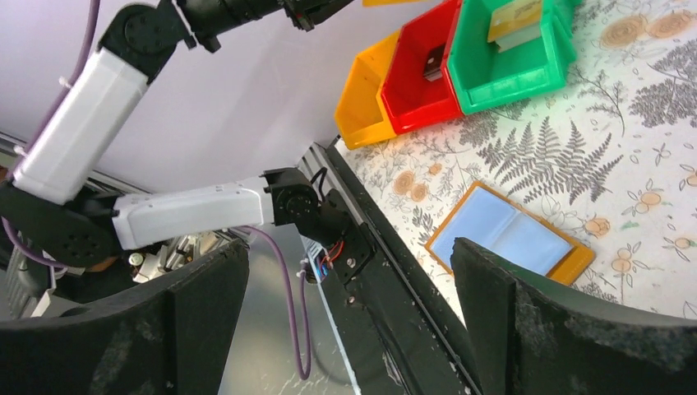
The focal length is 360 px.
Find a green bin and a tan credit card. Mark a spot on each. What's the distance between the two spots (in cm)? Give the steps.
Green bin: pixel (514, 76), depth ≈ 39.4 cm
Tan credit card: pixel (516, 20), depth ≈ 44.9 cm
Difference across the image ≈ 9.6 cm
Depth difference = 44.9 - 39.4 = 5.5 cm
Distance = √(difference across the image² + depth difference²) = √(9.6² + 5.5²) = 11.1 cm
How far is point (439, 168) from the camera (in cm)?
48.9
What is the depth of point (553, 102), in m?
0.40
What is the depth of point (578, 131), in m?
0.36
